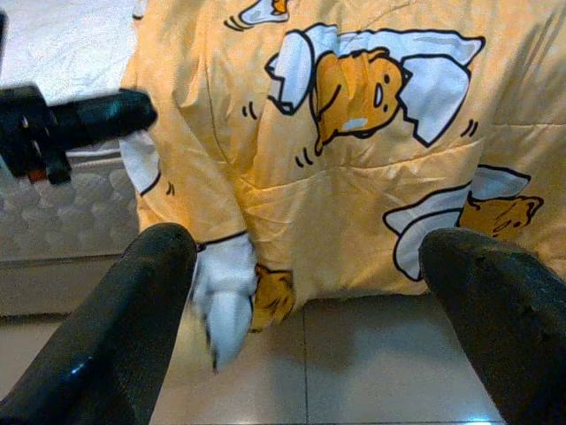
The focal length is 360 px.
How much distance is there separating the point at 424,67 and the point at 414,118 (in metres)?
0.063

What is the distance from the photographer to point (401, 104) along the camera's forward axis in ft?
1.498

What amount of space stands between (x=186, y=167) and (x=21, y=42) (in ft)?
1.619

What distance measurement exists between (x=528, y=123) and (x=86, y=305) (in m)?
0.539

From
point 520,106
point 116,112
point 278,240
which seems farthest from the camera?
point 278,240

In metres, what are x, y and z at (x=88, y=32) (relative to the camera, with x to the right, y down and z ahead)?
(-0.364, -0.341, 0.680)

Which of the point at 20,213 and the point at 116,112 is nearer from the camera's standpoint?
the point at 116,112

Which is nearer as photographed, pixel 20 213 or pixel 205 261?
pixel 205 261

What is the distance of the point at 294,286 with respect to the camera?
1.969 feet

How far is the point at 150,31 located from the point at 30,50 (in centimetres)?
31.8

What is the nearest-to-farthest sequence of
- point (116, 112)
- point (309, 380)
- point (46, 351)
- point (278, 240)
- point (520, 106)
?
point (46, 351) < point (116, 112) < point (520, 106) < point (278, 240) < point (309, 380)

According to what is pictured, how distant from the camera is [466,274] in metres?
0.081

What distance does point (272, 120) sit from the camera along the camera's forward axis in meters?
0.476

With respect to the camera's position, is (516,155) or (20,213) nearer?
(516,155)

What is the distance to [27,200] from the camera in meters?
0.609

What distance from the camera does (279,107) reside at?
0.469 metres

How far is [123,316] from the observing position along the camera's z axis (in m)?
0.063

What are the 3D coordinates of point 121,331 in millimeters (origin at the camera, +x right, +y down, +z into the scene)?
(-27, 20, 62)

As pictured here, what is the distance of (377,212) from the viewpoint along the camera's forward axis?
20.78 inches

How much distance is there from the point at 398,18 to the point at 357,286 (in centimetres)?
40.8

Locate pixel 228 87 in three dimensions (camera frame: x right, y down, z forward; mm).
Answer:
(-71, -168, 485)

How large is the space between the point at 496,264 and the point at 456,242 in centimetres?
1.5

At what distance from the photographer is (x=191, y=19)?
55.4cm
